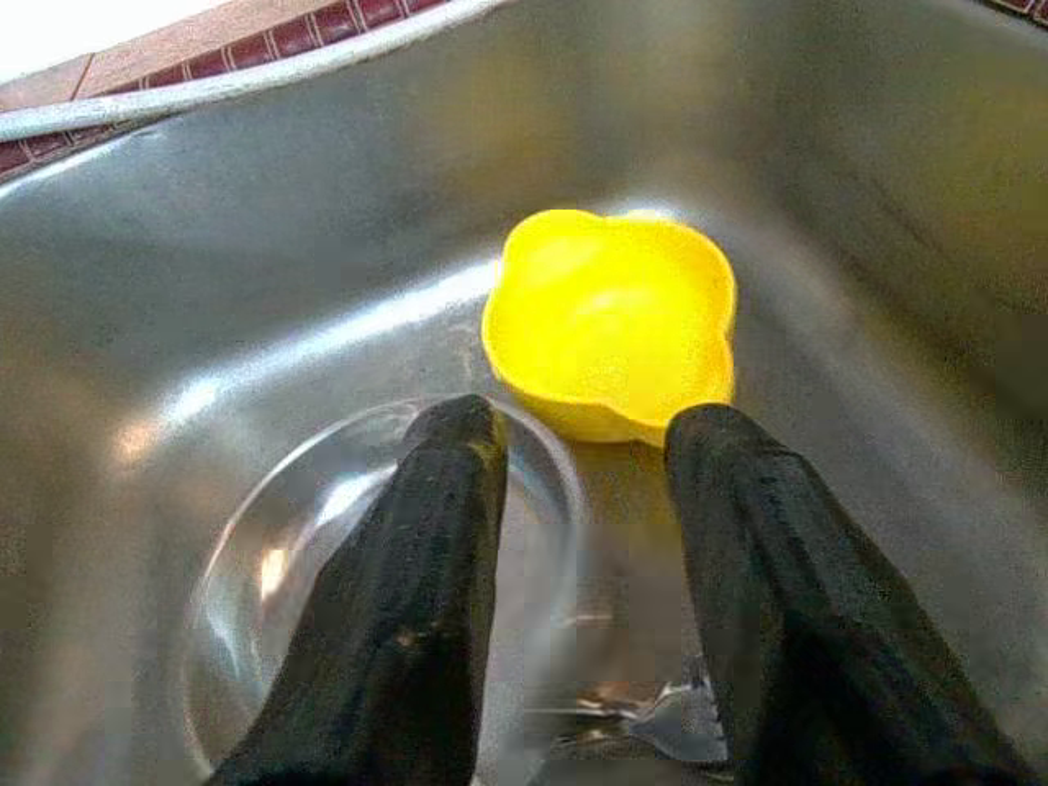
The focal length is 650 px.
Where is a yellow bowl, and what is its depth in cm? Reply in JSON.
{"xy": [614, 320], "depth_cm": 30.2}
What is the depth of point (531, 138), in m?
0.304
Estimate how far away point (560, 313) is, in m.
0.307
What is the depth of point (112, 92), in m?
0.276
